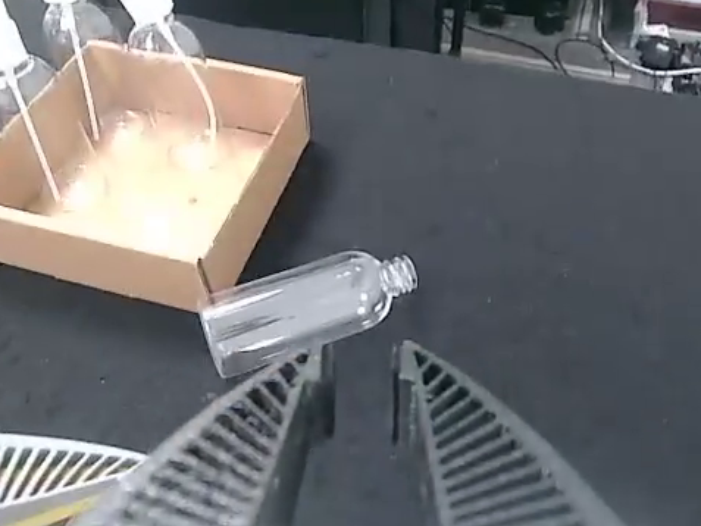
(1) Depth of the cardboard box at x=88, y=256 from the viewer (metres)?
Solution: 0.348 metres
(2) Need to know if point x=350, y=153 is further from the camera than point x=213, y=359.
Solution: yep
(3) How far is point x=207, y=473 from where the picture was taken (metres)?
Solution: 0.098 metres
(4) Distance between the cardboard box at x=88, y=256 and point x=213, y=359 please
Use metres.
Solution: 0.082 metres
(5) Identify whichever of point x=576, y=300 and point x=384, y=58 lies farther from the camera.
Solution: point x=384, y=58
